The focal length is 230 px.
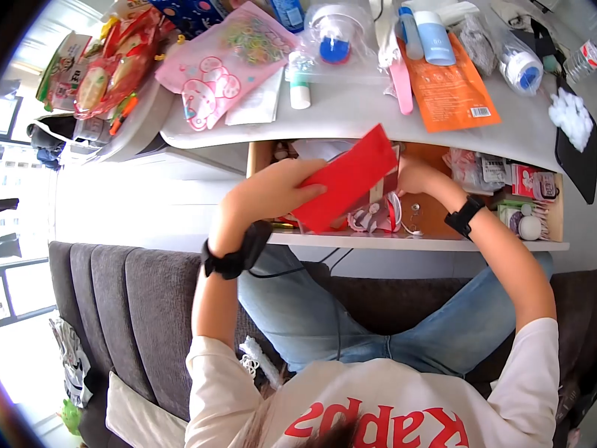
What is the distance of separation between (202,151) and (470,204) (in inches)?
24.45

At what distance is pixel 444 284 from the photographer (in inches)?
17.48

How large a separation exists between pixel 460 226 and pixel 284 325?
13.33 inches

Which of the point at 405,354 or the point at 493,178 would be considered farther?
the point at 405,354

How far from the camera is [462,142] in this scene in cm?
25.4

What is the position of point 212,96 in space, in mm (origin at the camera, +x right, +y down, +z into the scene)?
(-139, -200, 305)

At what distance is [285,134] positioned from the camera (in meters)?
0.313

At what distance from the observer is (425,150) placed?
376mm

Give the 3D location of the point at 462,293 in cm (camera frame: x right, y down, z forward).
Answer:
(35.5, 15.3, 39.3)

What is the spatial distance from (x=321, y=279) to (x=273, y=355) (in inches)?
8.69

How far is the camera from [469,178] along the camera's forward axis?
1.021 ft

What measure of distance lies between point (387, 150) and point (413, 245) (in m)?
0.175

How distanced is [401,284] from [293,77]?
1.551 ft

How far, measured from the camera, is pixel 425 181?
28.1 cm

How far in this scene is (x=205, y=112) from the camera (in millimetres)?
318

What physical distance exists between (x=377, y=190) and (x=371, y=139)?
9.6 centimetres

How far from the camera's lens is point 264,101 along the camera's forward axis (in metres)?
0.307

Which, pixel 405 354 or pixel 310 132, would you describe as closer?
pixel 310 132

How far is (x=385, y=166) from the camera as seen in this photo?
0.979ft

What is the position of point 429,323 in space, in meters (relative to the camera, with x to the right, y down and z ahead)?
(0.268, 0.208, 0.388)
